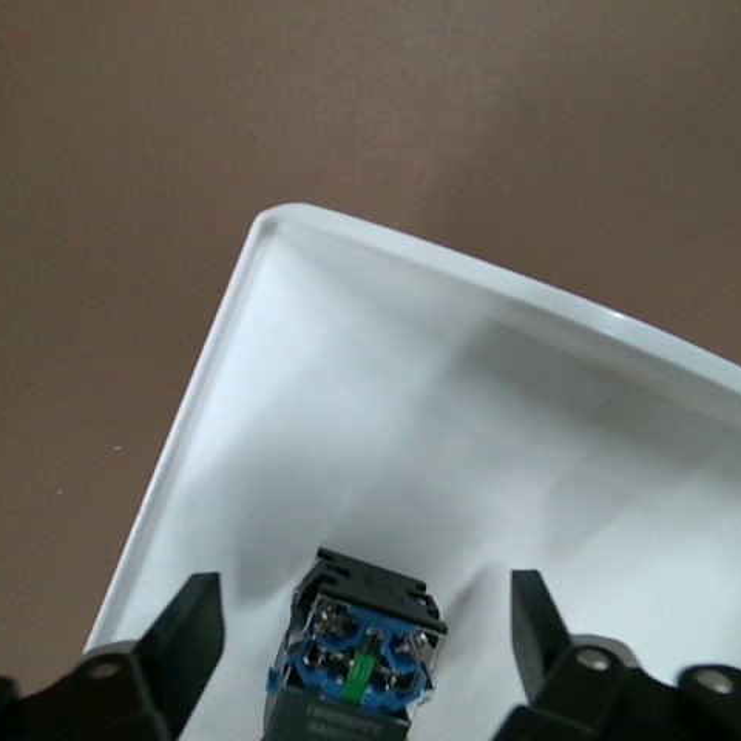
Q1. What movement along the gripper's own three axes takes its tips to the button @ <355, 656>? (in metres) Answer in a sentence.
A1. Along the gripper's own axes, the button @ <355, 656> is offset from the fingertips by 0.001 m left, 0.005 m down and 0.024 m back.

